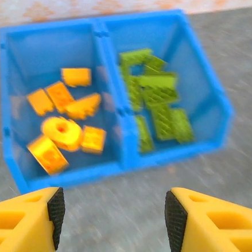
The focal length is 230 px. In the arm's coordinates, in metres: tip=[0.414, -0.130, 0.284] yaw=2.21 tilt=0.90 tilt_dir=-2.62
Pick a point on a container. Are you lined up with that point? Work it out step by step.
Container: pixel (74, 174)
Spot straight below the gripper: (91, 215)
Error right in the picture ≈ -0.028 m
Error up in the picture ≈ 0.051 m
Picture right, in the arm's axes = (cos(yaw), sin(yaw)) = (cos(2.21), sin(2.21)) = (-0.597, 0.803)
Picture up, in the arm's axes = (-sin(yaw), cos(yaw)) = (-0.803, -0.597)
Move = error right × picture right + error up × picture up = -0.028 × (-0.597, 0.803) + 0.051 × (-0.803, -0.597) = (-0.024, -0.053) m
Target = tip + move = (0.414, -0.130) + (-0.024, -0.053) = (0.390, -0.183) m
Distance to move = √((-0.024)² + (-0.053)²) = 0.058 m
Lined up (within 0.02 m)? 0.058 ≥ 0.02, so no
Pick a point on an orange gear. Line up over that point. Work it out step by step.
Orange gear: pixel (62, 132)
Spot straight below the gripper: (91, 215)
Error right in the picture ≈ -0.052 m
Error up in the picture ≈ 0.118 m
Picture right, in the arm's axes = (cos(yaw), sin(yaw)) = (cos(2.21), sin(2.21)) = (-0.597, 0.803)
Picture up, in the arm's axes = (-sin(yaw), cos(yaw)) = (-0.803, -0.597)
Move = error right × picture right + error up × picture up = -0.052 × (-0.597, 0.803) + 0.118 × (-0.803, -0.597) = (-0.064, -0.112) m
Target = tip + move = (0.414, -0.130) + (-0.064, -0.112) = (0.350, -0.242) m
Distance to move = √((-0.064)² + (-0.112)²) = 0.129 m
Lined up already (within 0.02 m)? 0.129 ≥ 0.02, so no
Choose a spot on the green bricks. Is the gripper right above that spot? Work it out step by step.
Green bricks: pixel (158, 94)
Spot straight below the gripper: (91, 215)
Error right in the picture ≈ 0.113 m
Error up in the picture ≈ 0.202 m
Picture right, in the arm's axes = (cos(yaw), sin(yaw)) = (cos(2.21), sin(2.21)) = (-0.597, 0.803)
Picture up, in the arm's axes = (-sin(yaw), cos(yaw)) = (-0.803, -0.597)
Move = error right × picture right + error up × picture up = 0.113 × (-0.597, 0.803) + 0.202 × (-0.803, -0.597) = (-0.230, -0.030) m
Target = tip + move = (0.414, -0.130) + (-0.230, -0.030) = (0.184, -0.160) m
Distance to move = √((-0.230)² + (-0.030)²) = 0.232 m
Lined up (within 0.02 m)? 0.232 ≥ 0.02, so no
